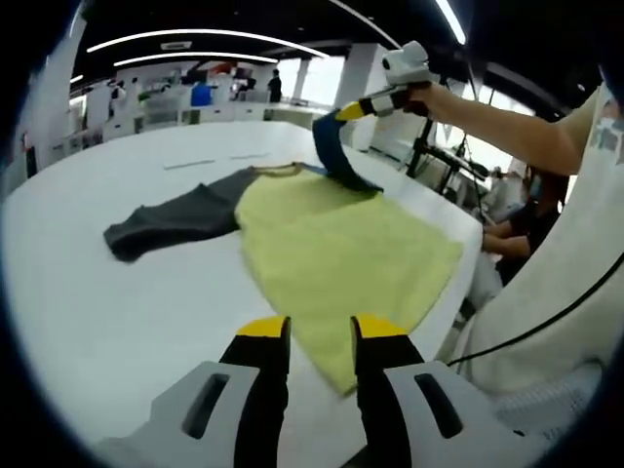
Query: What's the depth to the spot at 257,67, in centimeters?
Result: ~454.7 cm
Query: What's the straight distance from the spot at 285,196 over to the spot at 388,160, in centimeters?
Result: ~460.0 cm
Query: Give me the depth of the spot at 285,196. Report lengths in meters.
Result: ~0.366 m
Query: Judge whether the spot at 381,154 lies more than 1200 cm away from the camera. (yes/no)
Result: No
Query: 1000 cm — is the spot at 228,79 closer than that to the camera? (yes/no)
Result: Yes
